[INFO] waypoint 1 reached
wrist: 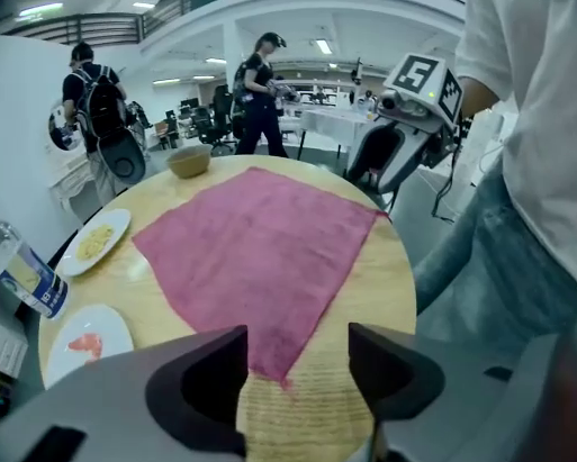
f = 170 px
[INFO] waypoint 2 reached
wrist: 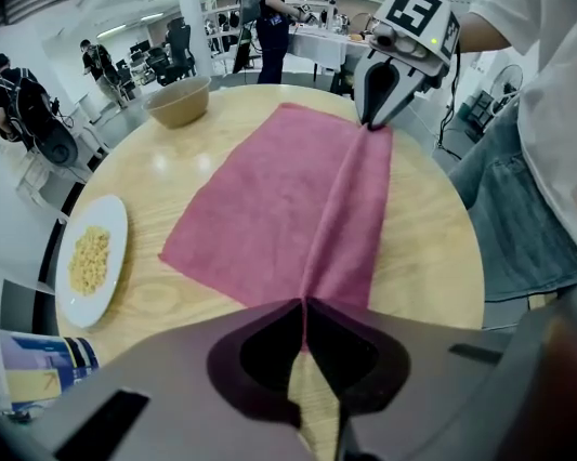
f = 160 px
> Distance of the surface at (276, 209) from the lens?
Roughly 14.9 centimetres.
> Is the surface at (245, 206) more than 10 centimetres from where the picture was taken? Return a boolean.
True
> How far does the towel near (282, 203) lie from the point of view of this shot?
Roughly 15.1 centimetres.
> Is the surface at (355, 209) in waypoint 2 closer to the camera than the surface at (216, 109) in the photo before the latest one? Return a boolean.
True
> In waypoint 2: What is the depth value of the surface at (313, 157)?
Roughly 17.7 centimetres.
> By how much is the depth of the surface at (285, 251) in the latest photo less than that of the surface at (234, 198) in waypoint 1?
14.4 centimetres.
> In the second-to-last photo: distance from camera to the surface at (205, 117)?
Roughly 279.9 centimetres.
